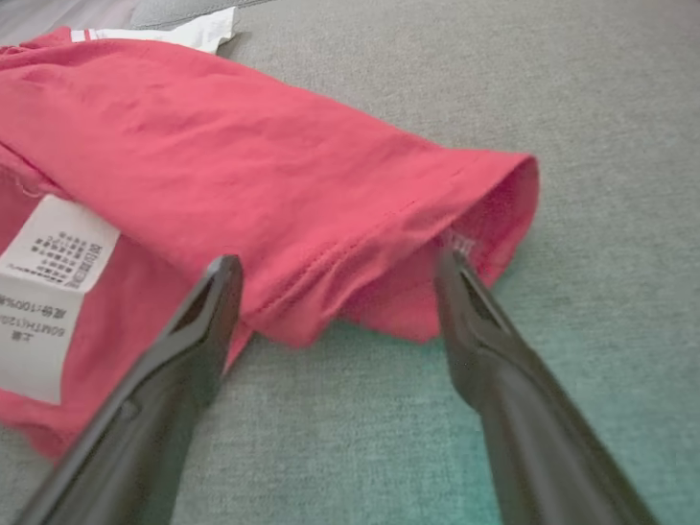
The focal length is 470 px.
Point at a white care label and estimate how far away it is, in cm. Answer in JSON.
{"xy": [38, 294], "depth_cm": 13.4}
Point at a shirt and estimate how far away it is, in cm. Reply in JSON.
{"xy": [147, 135], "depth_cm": 18.8}
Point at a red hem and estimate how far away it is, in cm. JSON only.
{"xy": [386, 232], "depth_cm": 13.4}
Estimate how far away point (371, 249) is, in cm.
13.3
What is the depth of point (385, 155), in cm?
16.2
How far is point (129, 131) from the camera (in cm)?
18.9
